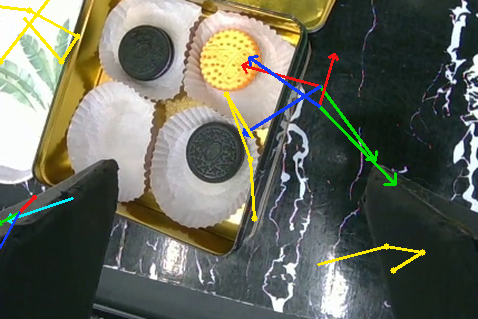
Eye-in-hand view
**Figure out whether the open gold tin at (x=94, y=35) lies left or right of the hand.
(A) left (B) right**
(A)

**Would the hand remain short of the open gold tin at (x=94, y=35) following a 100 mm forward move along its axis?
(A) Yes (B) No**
(A)

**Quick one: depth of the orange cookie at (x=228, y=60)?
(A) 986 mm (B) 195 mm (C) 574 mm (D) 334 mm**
(D)

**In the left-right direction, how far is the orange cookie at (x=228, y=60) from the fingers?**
left: 7 mm

